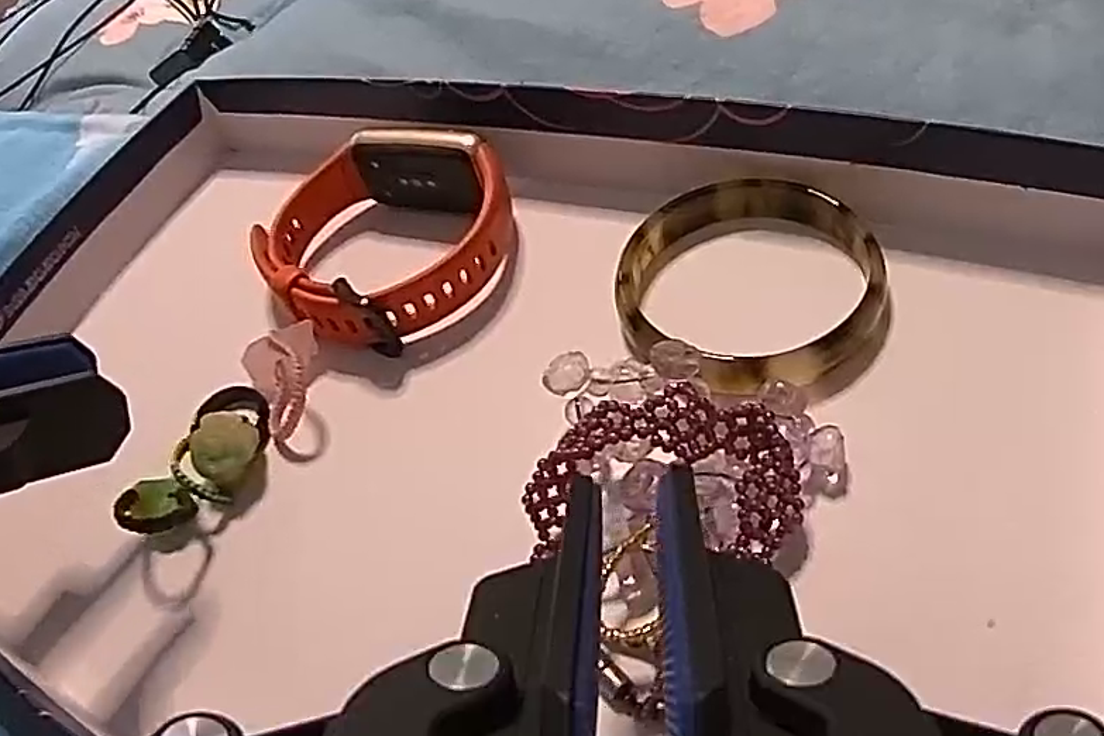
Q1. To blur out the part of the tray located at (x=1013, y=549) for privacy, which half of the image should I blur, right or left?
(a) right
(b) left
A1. (a) right

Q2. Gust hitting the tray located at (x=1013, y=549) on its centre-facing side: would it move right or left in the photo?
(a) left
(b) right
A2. (b) right

